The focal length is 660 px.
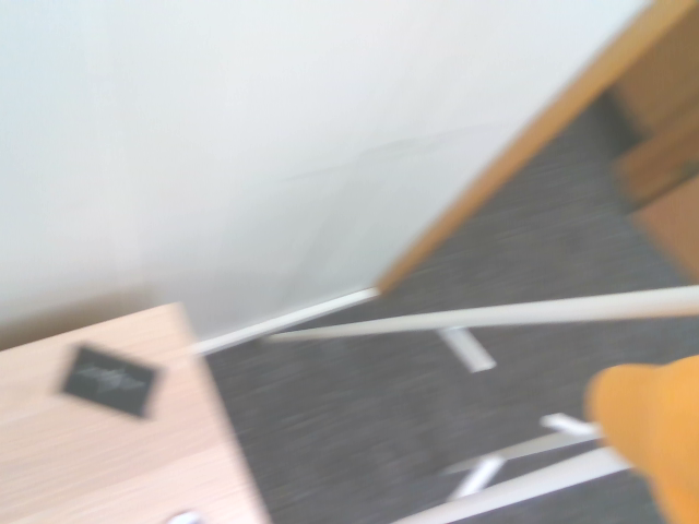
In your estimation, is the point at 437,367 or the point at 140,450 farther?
the point at 437,367

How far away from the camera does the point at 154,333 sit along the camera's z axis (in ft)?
2.519

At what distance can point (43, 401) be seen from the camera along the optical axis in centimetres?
70.6

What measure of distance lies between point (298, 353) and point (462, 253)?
0.609 m

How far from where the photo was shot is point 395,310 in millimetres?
1820

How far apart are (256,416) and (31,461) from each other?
0.898m

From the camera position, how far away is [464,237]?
197.9 cm

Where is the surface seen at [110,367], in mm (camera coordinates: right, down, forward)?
(-268, 124, 745)

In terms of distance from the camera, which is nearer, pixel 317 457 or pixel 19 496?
pixel 19 496

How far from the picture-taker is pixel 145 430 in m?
0.730

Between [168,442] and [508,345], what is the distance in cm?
131.8

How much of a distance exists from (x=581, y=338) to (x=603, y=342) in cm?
7.7

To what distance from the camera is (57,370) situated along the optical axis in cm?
72.1

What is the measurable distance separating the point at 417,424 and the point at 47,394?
1136 millimetres

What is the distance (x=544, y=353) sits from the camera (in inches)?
75.45

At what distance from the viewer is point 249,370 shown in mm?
1590

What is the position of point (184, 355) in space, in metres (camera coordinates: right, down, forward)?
(-0.194, 0.115, 0.772)

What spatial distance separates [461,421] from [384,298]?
0.382 meters

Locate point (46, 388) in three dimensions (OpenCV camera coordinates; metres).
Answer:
(-0.324, 0.140, 0.712)

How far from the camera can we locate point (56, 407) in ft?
2.325
